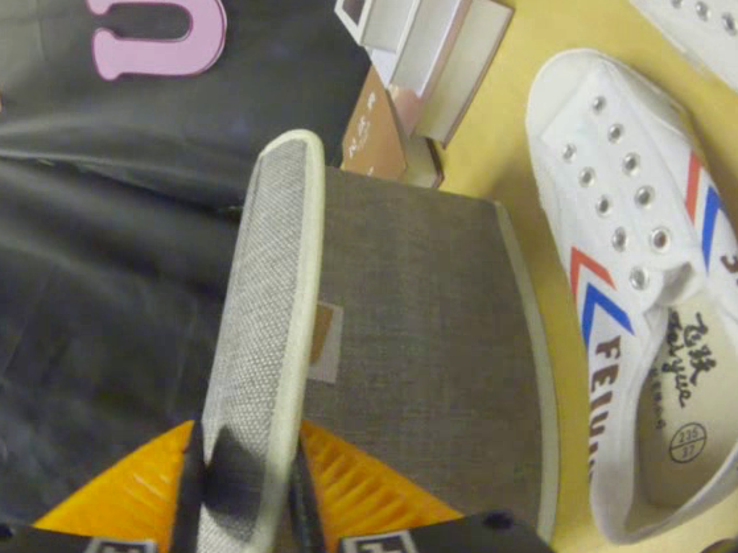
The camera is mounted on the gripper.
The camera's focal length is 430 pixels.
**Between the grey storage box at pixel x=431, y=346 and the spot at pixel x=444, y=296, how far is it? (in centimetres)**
3.6 centimetres.

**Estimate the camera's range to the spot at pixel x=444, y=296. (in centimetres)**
22.7 centimetres.

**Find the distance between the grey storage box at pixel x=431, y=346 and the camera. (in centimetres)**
20.4 centimetres.

